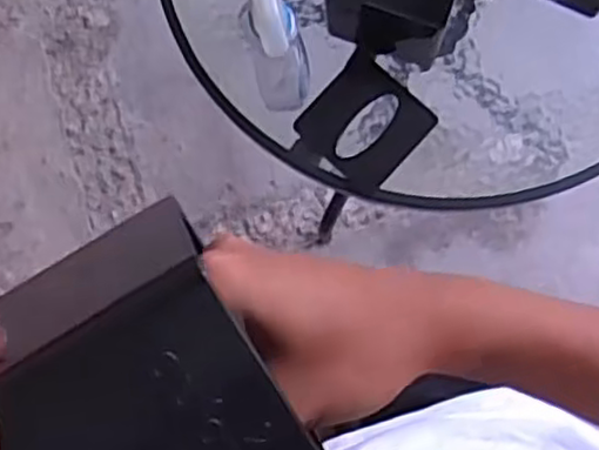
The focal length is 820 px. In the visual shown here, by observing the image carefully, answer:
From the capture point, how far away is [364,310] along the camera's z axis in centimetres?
32.0

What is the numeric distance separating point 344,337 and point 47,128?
1.32 metres

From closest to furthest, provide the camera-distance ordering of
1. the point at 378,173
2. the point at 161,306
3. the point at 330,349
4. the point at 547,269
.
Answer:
the point at 161,306 → the point at 330,349 → the point at 378,173 → the point at 547,269

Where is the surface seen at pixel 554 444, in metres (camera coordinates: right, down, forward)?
(0.145, 0.125, 0.464)

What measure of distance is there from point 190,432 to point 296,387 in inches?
1.91

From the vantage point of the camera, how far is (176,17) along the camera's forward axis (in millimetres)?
809

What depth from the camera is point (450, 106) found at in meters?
0.78

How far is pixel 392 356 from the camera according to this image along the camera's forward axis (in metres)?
0.32

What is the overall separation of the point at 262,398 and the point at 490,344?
0.312 feet

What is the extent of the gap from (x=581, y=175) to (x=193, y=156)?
2.808ft

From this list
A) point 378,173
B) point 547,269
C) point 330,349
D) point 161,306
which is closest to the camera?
point 161,306

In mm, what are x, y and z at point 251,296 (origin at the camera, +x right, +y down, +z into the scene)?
(-18, 27, 318)

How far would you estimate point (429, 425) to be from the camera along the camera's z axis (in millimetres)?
505

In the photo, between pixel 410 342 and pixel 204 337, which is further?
pixel 410 342

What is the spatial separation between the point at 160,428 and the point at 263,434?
3.7 cm

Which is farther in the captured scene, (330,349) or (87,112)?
(87,112)

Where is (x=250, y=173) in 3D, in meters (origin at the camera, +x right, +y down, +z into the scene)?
(-0.088, -0.094, 1.495)

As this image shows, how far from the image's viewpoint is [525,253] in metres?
1.45

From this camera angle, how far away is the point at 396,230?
1.48m

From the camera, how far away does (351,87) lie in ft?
2.60

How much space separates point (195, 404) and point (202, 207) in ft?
4.01

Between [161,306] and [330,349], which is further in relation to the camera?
[330,349]

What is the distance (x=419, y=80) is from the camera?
0.79m
